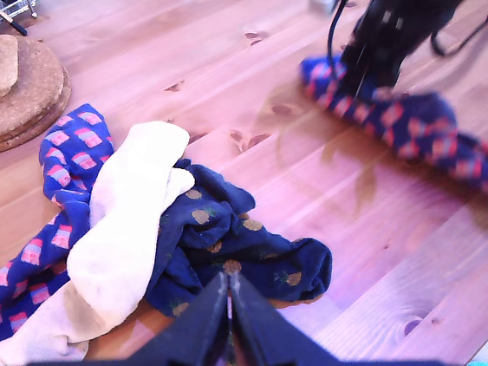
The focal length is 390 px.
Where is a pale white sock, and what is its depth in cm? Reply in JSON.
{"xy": [138, 184], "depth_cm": 34.8}
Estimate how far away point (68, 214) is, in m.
0.329
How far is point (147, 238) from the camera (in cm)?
30.9
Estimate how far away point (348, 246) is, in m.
0.360
